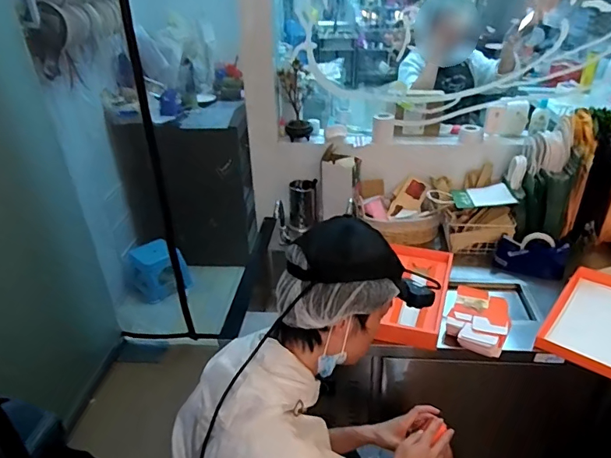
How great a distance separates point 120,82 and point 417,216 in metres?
1.767

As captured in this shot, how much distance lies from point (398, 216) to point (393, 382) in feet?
1.983

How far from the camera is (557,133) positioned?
1.489m

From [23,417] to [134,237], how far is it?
5.538ft

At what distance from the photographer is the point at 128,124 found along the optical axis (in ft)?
8.565

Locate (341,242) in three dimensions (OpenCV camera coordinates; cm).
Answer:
(6.1, 2.4, 76.4)

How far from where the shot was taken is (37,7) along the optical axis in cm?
187.7

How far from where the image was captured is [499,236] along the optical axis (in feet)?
4.975

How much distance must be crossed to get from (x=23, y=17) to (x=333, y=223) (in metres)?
1.697

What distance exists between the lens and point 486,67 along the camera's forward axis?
95.98 inches

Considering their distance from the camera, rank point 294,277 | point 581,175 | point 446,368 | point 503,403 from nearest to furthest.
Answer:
point 294,277
point 581,175
point 503,403
point 446,368

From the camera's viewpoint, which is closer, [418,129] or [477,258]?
[477,258]

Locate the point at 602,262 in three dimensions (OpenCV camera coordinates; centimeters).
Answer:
(108.7, 12.1, 162.9)

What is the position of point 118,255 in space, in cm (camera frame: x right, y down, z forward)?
(-100.1, 15.0, 250.5)

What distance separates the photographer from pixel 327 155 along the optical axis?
5.454ft

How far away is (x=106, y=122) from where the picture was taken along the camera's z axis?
8.141ft

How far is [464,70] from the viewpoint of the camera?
2.439 m

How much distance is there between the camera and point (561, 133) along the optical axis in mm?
1472

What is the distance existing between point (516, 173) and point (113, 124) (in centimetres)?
202.8

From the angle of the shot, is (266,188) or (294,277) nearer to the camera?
(294,277)

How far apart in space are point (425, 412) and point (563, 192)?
892 mm

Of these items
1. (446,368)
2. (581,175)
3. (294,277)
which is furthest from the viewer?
(446,368)

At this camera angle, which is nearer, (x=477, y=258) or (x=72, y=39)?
(x=477, y=258)
